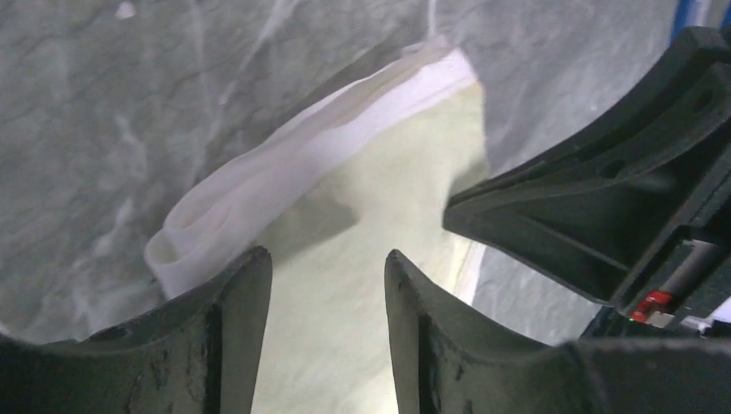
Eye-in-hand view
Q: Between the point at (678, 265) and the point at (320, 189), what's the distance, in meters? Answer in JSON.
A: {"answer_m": 0.133}
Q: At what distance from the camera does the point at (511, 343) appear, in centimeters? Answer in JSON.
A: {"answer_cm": 7.2}
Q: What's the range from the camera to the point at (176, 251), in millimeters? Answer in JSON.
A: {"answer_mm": 131}
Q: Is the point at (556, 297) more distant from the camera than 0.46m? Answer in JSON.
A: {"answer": false}
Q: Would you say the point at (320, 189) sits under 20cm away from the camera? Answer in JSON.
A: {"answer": true}
